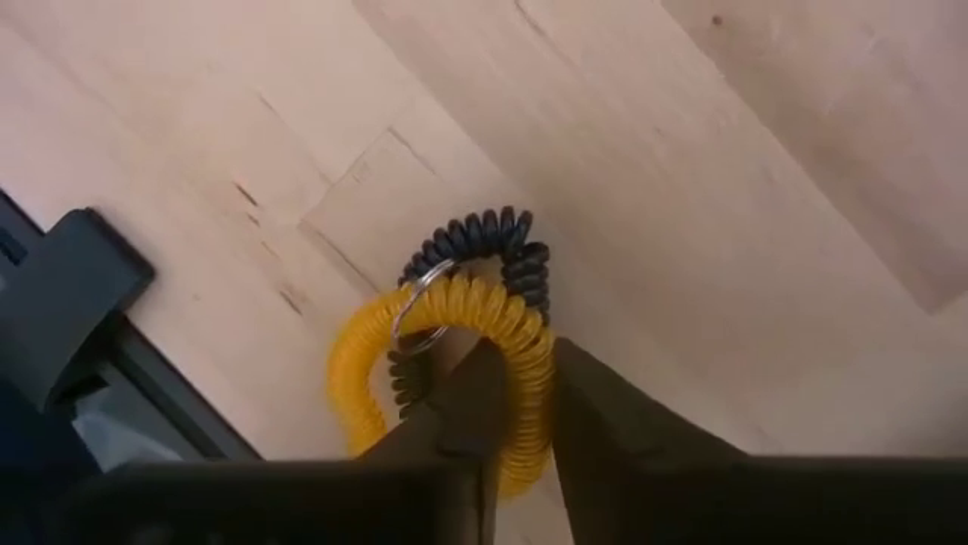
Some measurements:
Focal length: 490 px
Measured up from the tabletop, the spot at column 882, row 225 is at 0.0 in.
